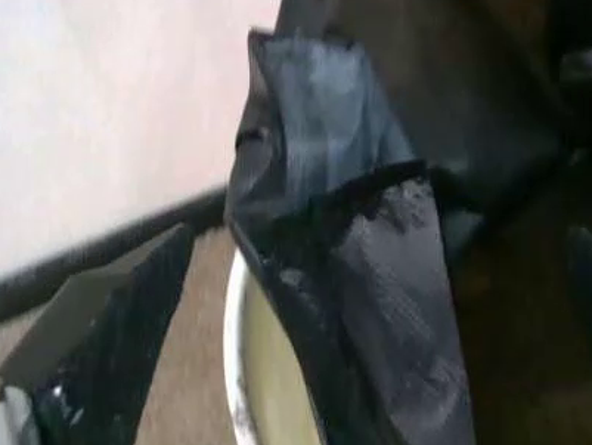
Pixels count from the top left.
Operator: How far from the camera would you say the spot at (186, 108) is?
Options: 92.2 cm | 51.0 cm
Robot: 51.0 cm
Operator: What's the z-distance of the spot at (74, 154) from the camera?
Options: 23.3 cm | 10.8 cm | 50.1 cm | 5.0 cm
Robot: 50.1 cm
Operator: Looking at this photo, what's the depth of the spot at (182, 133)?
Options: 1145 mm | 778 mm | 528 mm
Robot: 528 mm
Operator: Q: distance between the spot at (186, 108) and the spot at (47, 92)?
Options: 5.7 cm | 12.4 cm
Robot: 12.4 cm
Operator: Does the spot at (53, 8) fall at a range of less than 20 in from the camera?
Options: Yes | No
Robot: Yes
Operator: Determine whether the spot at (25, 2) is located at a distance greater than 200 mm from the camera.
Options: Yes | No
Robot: Yes
